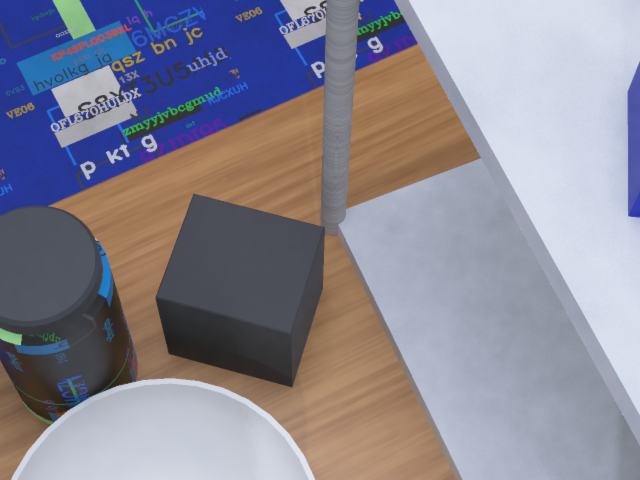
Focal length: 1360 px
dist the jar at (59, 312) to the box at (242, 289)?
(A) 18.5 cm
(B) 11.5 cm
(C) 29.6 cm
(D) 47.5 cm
B

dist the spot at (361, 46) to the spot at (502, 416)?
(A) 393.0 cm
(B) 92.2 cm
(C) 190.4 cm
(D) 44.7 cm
B

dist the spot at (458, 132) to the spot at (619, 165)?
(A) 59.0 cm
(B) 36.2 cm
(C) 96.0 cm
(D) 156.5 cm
B

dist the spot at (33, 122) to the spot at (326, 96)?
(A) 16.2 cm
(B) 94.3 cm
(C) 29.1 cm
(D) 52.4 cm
B

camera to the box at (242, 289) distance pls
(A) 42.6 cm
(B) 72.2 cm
B

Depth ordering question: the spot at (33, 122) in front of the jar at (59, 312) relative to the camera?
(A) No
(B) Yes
A

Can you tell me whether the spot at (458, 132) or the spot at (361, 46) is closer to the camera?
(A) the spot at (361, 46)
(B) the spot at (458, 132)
B

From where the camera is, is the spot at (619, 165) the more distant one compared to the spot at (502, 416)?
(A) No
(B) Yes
A

